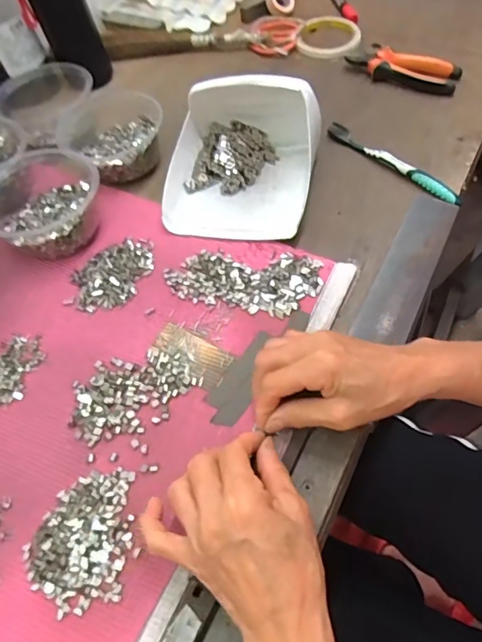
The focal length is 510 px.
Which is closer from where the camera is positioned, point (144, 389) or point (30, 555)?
point (30, 555)

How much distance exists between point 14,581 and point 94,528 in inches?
2.27

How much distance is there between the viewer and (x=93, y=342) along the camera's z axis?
0.475m

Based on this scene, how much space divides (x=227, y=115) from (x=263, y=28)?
0.224 metres

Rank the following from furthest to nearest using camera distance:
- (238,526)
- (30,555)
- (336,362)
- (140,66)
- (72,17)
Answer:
(140,66) > (72,17) > (30,555) > (336,362) > (238,526)

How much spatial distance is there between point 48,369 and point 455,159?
47.5cm

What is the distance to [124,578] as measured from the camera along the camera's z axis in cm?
37.1

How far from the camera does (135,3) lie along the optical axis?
77.6cm

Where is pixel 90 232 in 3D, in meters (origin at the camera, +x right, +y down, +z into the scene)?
(-0.147, -0.094, 0.535)

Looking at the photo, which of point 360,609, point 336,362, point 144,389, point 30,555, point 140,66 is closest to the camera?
point 336,362

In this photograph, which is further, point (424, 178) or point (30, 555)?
point (424, 178)

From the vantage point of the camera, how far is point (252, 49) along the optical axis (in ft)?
2.288

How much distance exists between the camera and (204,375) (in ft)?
1.443

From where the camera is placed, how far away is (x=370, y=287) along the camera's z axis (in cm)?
46.2

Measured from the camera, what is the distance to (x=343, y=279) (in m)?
0.465

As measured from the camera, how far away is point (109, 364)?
0.459 metres

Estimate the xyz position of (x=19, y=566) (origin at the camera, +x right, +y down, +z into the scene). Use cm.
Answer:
(-14.7, 16.5, 38.8)

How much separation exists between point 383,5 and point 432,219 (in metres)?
0.416

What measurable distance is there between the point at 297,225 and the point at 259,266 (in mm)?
57

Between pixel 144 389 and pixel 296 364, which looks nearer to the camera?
pixel 296 364

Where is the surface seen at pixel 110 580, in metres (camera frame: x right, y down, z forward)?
(-0.083, 0.171, 0.372)

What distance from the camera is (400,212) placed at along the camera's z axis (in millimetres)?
502

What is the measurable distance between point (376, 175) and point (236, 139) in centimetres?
16.7
